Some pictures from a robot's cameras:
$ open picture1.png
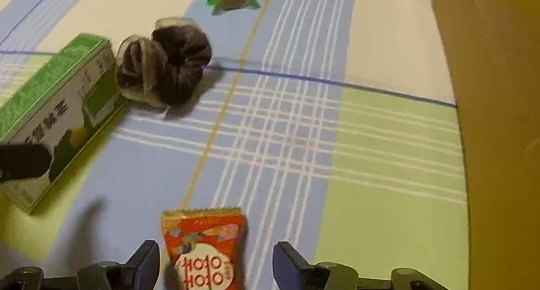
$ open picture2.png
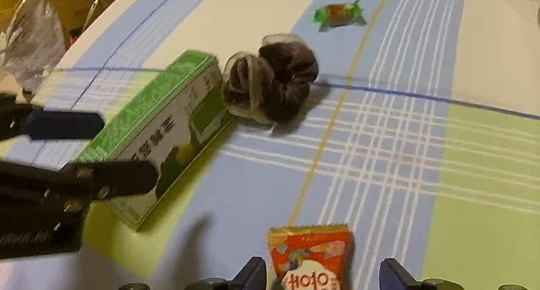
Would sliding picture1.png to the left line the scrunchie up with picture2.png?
no
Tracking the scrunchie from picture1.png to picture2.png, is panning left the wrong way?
yes
